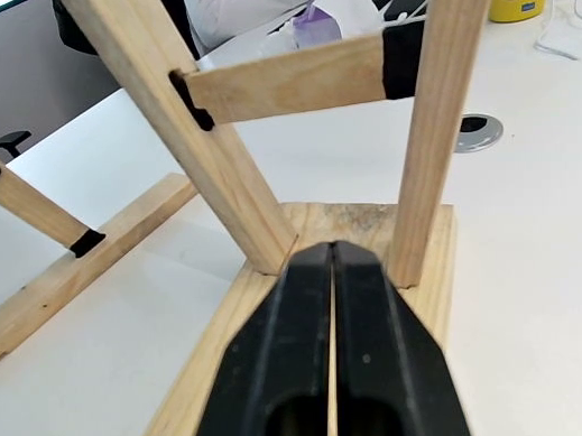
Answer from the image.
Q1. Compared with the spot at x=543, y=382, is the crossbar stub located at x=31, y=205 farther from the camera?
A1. Yes

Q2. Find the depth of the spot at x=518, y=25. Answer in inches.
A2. Relative to the camera, the spot at x=518, y=25 sits at a depth of 16.7 in.

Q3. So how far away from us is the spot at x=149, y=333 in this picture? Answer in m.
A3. The spot at x=149, y=333 lies at roughly 0.252 m from the camera.

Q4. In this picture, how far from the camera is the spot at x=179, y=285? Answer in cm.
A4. The spot at x=179, y=285 is at a depth of 27.9 cm.

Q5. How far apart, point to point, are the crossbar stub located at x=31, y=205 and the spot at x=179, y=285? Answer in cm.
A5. The real-world distance between the crossbar stub located at x=31, y=205 and the spot at x=179, y=285 is approximately 13.1 cm.

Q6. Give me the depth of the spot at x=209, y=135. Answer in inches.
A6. From the lens, the spot at x=209, y=135 is about 7.3 in away.

